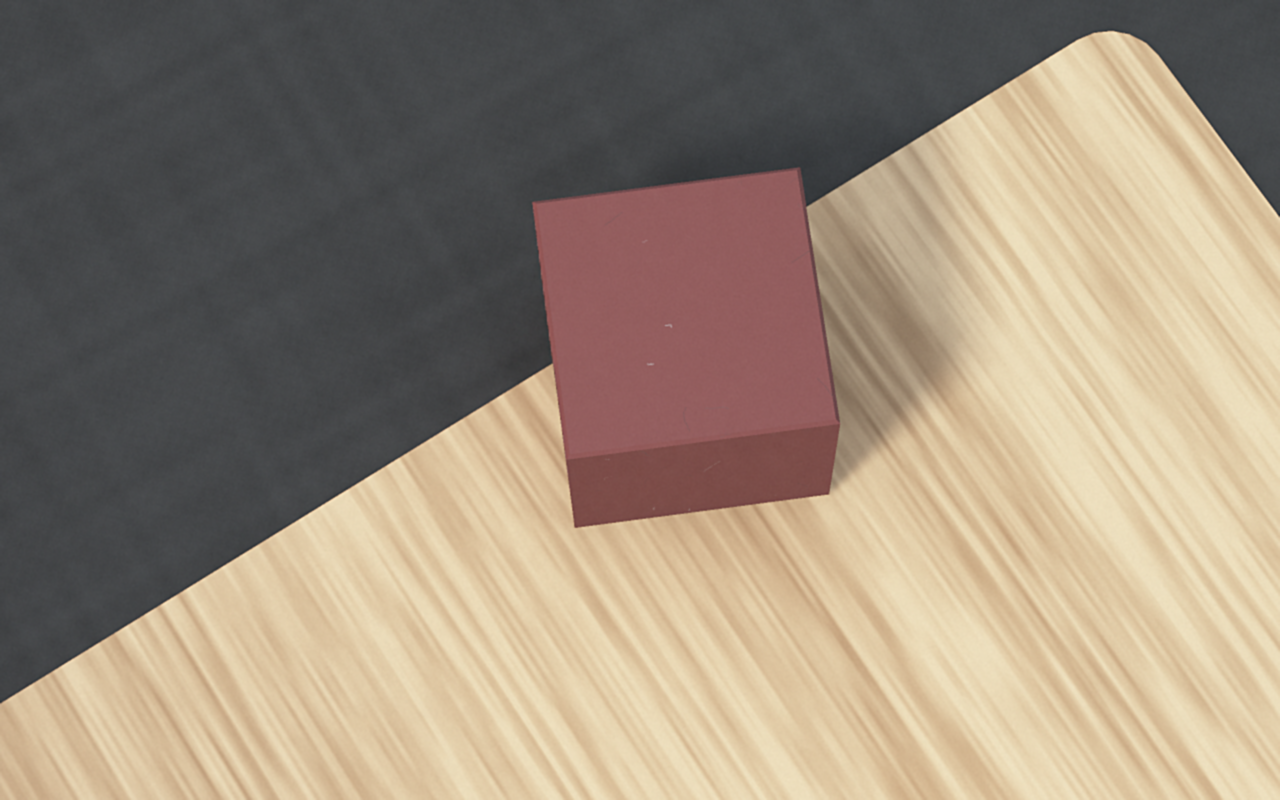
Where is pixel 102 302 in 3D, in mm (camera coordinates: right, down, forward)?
(-87, -16, 552)

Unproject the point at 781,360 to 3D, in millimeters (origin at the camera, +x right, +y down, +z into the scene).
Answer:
(21, -6, 504)

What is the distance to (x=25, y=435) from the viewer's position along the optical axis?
545 millimetres

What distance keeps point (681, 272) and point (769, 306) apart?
0.01m

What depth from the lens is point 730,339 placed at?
505mm

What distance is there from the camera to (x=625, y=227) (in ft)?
1.68

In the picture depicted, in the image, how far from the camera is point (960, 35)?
564mm

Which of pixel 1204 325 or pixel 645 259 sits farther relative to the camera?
pixel 1204 325

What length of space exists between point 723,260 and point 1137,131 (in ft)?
0.29

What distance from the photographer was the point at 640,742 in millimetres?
529

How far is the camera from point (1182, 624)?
0.53 m

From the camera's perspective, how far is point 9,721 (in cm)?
53.1

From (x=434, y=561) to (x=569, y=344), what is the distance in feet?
0.17

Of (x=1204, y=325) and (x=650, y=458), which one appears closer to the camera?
(x=650, y=458)

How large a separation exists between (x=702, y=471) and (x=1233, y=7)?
0.13 m

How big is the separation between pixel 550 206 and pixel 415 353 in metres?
0.05

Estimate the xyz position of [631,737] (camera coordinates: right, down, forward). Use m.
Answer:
(-0.001, 0.053, 0.529)

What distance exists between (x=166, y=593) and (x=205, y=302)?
1.92 inches

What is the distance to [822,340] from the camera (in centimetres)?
50.5

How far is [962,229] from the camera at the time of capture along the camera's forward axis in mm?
553
